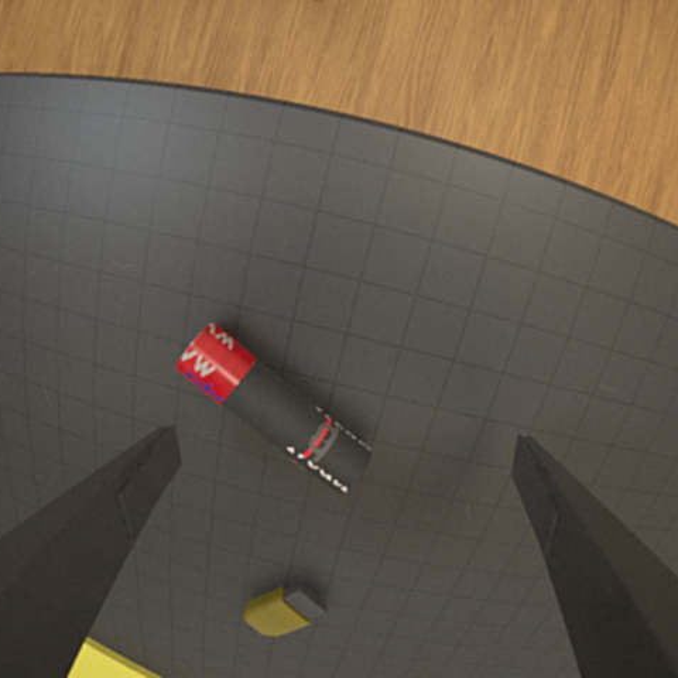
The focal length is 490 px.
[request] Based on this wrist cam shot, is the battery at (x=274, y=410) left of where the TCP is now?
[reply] yes
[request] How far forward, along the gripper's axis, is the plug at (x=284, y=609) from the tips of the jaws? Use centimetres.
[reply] 1.3 cm along the approach axis.
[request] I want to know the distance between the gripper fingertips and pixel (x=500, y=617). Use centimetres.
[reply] The gap is 12.6 cm.
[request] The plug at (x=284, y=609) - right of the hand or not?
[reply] no
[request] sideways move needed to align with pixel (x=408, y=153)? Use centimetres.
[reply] Best guess: 1.9 cm right.
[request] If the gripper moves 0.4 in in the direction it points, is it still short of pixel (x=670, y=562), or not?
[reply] yes
